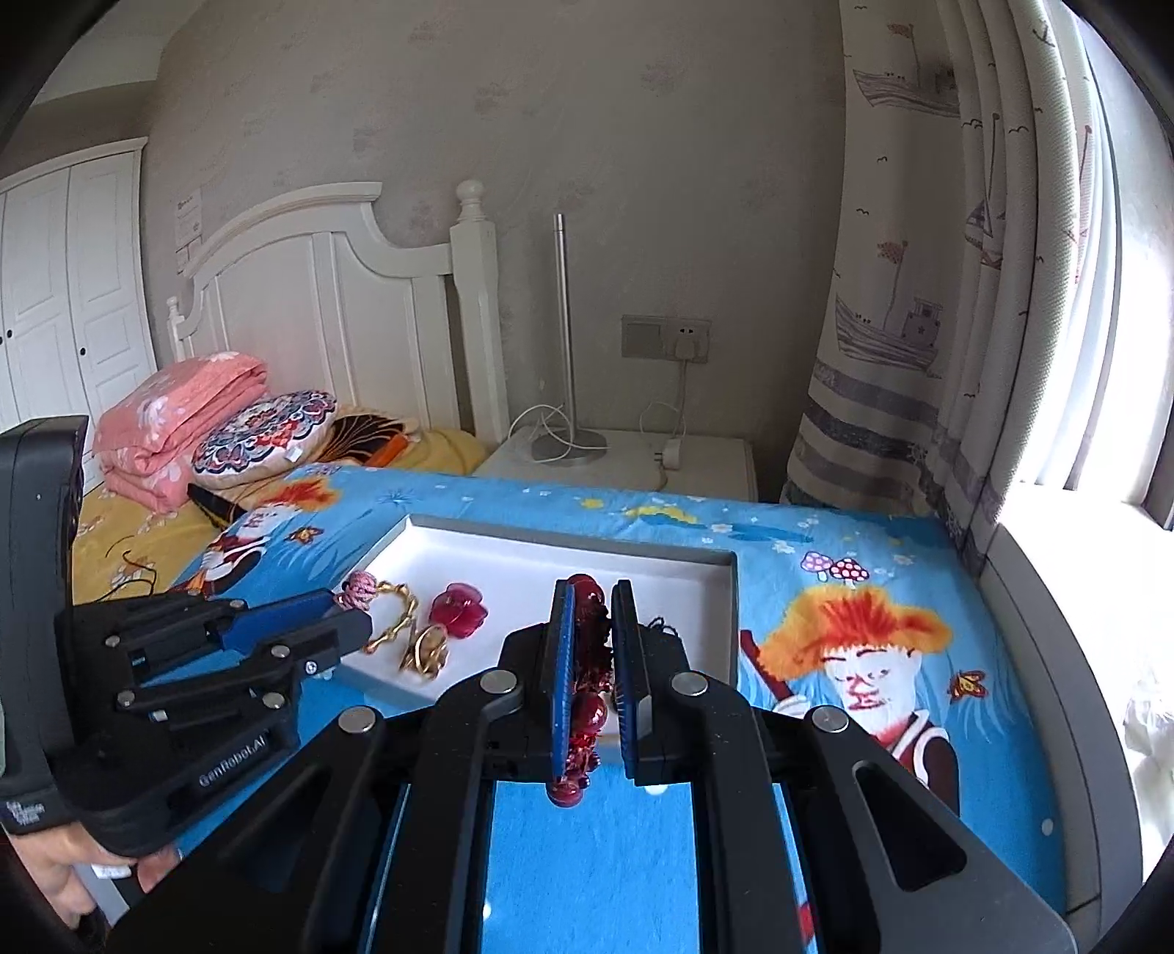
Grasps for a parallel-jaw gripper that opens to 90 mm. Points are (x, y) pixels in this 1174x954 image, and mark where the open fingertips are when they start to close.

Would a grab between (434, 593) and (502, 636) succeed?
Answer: Yes

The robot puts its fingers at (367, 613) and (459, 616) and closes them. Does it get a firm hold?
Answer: No

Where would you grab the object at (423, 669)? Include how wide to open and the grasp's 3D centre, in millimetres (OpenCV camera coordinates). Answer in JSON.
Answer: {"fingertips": [[420, 609], [489, 644]], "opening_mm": 68, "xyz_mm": [-100, 103, 311]}

